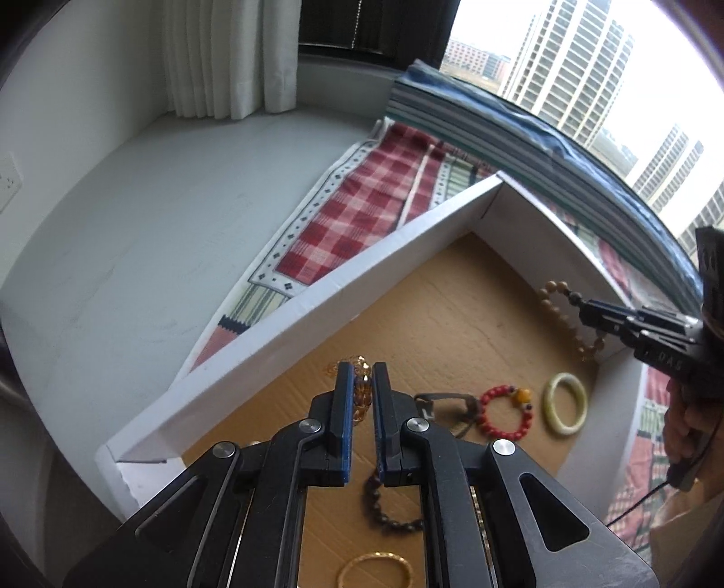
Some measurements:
range to the white cardboard-floored box near 317,299 (cm):
17.5
farthest of point 390,240 and point 226,111:
point 226,111
point 362,99 depth beyond point 480,364 (cm):
21.7
point 180,396 or point 316,265 nearer camera:
point 180,396
point 218,381 range from camera (cm):
14.2
